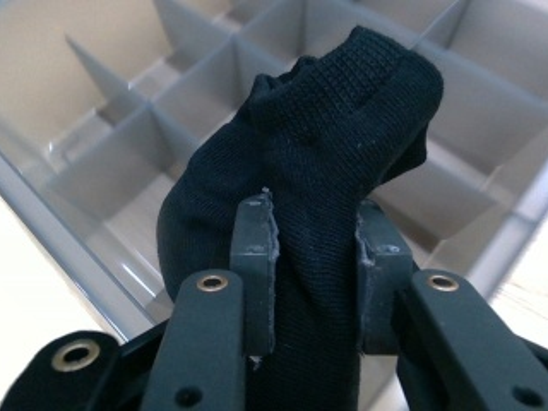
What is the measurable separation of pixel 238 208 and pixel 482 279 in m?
0.073

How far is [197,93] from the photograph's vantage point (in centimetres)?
19.7

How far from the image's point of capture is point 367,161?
8.2 centimetres

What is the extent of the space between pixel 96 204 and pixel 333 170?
153 millimetres

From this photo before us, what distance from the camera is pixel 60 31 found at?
0.647 feet

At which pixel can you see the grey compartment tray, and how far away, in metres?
(16, 197), 0.125 metres

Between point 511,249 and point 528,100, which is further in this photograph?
point 528,100

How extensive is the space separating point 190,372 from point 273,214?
4.3cm

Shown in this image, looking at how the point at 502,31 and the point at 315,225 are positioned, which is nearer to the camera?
the point at 315,225

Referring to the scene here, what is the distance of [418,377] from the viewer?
63 millimetres

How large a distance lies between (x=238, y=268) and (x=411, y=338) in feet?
0.113

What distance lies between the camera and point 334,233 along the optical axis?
0.273 ft

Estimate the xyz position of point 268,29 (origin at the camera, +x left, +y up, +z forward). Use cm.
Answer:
(0.3, 9.9, 20.8)

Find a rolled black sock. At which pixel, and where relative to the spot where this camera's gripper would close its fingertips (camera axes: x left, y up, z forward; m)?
[315,146], offset (0.000, 0.020, -0.028)

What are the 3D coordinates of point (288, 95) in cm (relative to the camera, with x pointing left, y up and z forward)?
(-0.3, 2.5, 8.3)

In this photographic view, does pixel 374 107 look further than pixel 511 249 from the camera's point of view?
No

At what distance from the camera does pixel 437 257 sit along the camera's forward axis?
7.33 inches

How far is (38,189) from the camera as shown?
0.130m

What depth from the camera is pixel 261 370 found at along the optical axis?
82mm
